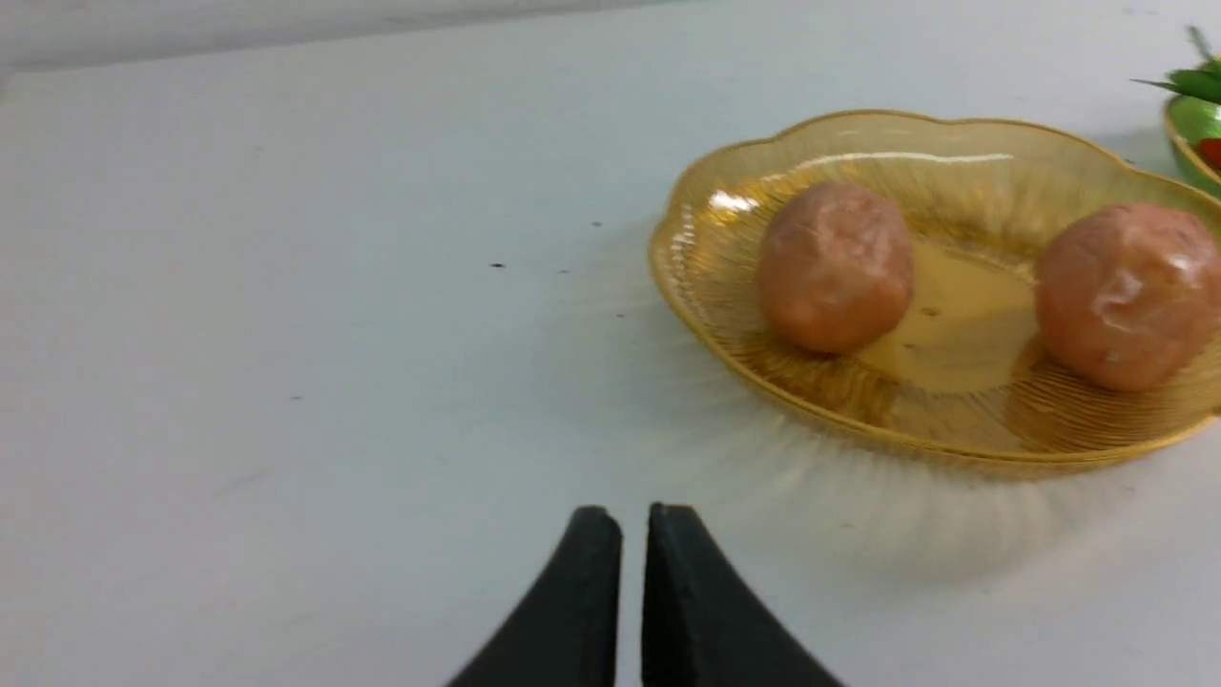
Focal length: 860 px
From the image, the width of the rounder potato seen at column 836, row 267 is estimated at 63 mm.
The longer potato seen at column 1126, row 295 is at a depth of 315 mm.
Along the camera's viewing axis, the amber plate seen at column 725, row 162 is 440 mm out.
